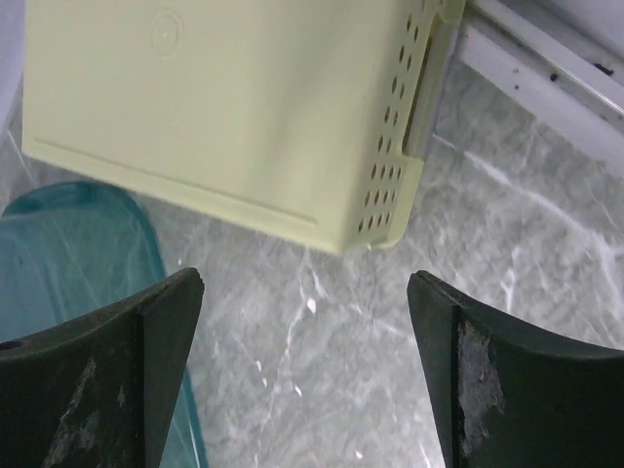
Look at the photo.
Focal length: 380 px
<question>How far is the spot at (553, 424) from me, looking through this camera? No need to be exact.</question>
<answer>around 0.06 m</answer>
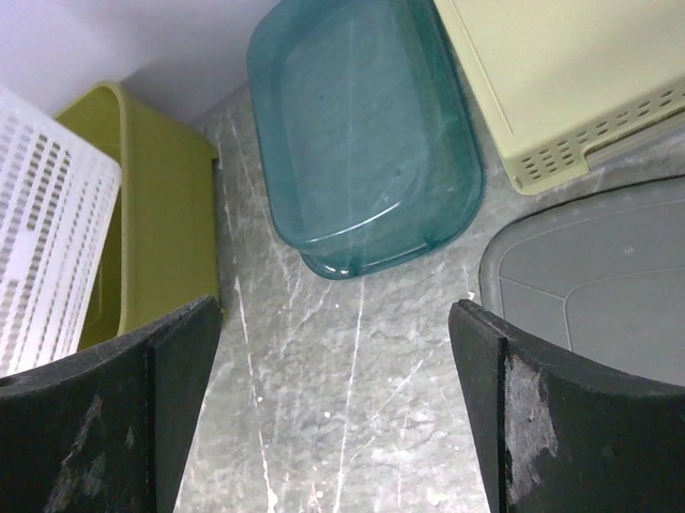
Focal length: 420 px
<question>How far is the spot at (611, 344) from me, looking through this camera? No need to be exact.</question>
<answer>around 0.30 m</answer>
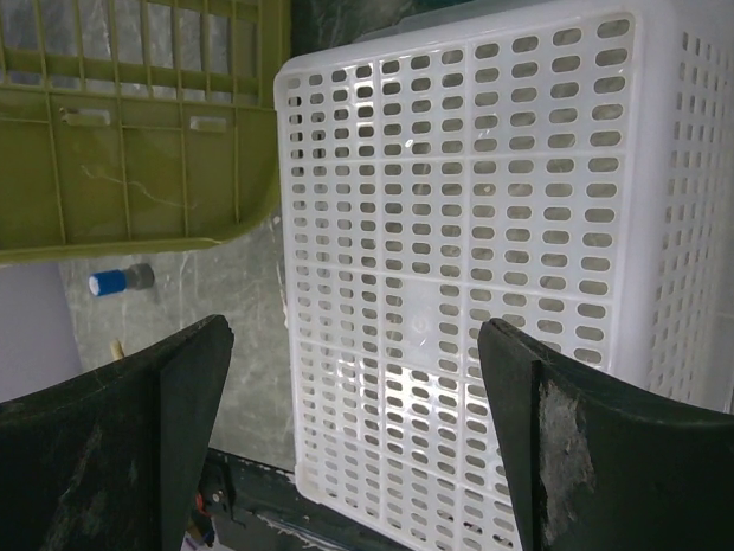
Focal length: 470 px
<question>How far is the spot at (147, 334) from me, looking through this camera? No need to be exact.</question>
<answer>around 0.61 m</answer>
